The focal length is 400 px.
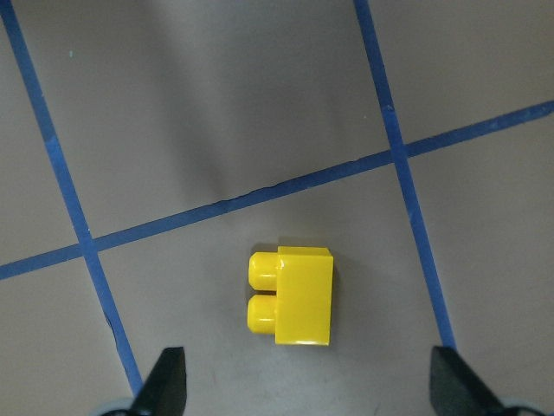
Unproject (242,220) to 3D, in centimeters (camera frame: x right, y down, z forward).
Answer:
(-2.6, 0.8, 29.2)

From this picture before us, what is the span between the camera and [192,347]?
30.1 cm

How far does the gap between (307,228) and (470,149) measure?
13.1 cm

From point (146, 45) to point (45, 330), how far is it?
219mm

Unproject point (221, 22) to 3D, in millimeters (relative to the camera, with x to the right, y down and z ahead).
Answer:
(-40, -128, 276)

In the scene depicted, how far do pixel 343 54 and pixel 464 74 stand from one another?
8.8 centimetres

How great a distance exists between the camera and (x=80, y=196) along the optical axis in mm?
285

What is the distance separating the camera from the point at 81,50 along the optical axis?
27.4cm

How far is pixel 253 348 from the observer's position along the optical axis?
0.303 metres

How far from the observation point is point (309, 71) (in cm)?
28.1

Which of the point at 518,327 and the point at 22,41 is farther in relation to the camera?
the point at 518,327

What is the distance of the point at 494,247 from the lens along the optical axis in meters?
0.299

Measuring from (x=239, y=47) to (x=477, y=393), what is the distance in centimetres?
24.8

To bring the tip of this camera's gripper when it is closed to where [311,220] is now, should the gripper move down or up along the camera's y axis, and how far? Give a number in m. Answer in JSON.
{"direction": "up", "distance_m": 0.050}

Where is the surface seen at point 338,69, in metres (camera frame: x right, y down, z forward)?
(0.041, -0.098, 0.282)

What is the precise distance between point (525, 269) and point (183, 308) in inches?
10.13

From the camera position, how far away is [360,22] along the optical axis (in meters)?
0.279

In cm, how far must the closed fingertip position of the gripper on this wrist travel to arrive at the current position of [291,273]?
10.6

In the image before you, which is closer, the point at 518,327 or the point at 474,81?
the point at 474,81

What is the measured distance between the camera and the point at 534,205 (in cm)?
29.7

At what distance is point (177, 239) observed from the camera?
0.292m

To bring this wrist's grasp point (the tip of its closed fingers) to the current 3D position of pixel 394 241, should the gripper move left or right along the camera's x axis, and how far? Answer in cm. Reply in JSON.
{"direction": "right", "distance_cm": 7.2}

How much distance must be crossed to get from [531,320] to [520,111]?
0.517 ft

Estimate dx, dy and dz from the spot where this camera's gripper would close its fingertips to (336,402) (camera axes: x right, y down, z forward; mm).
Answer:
(31, 91, 149)
